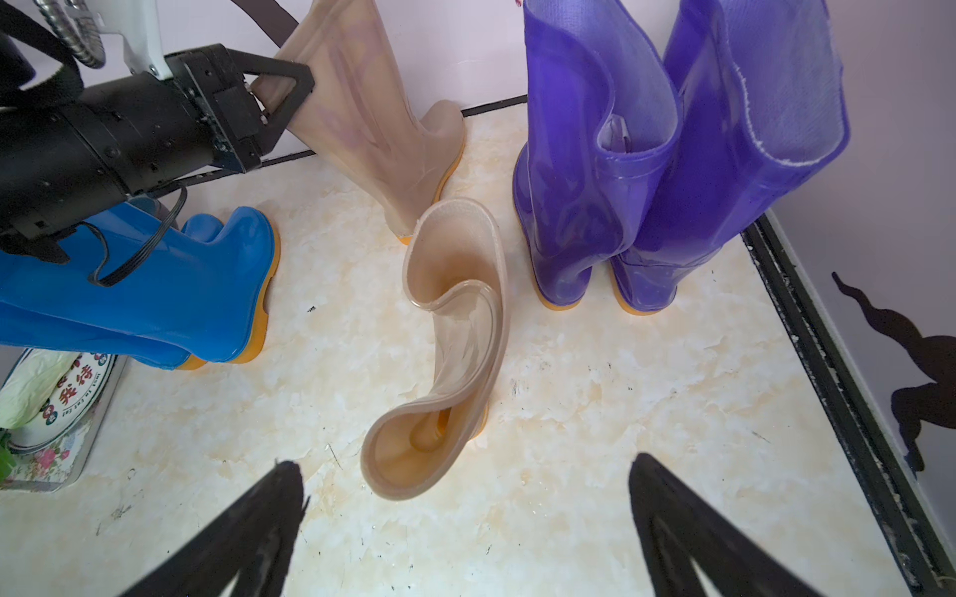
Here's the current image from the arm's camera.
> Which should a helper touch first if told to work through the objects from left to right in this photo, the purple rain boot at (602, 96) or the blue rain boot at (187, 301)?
The blue rain boot
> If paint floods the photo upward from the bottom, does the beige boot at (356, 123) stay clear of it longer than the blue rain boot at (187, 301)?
Yes
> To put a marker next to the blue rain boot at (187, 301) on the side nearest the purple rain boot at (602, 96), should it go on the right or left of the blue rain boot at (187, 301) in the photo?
Right
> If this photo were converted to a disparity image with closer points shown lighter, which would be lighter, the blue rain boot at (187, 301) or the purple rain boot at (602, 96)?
The purple rain boot
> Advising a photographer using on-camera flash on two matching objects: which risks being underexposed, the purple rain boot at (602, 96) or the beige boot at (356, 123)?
The beige boot
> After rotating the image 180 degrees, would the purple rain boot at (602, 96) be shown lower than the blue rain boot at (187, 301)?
Yes
